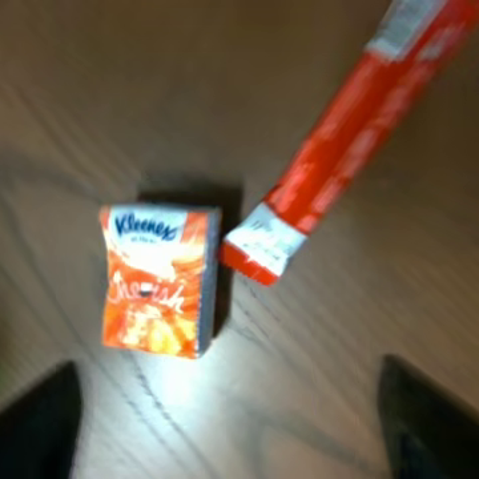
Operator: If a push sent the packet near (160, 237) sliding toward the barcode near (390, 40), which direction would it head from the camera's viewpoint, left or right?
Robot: right
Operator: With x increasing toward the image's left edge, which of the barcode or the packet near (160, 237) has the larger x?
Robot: the packet
